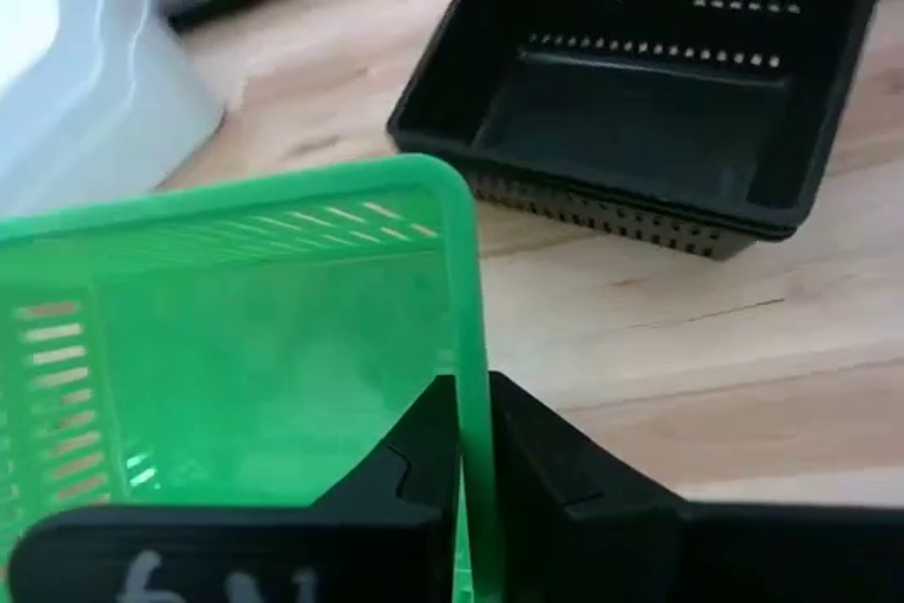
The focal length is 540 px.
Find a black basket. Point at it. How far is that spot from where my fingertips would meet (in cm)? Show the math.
Where the fingertips would meet: at (464, 396), depth ≈ 10.9 cm
Black basket: at (630, 116), depth ≈ 27.5 cm
Forward = object depth - fingertip depth = 27.5 - 10.9 = 16.6 cm
Right of the fingertips ≈ 10.1 cm
Down from the fingertips ≈ -11.4 cm
Total distance = √(forward² + right² + down²) = √(16.6² + 10.1² + (-11.4)²) = 22.5 cm
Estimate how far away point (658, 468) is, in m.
0.22
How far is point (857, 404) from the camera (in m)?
0.21
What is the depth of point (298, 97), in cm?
36.9
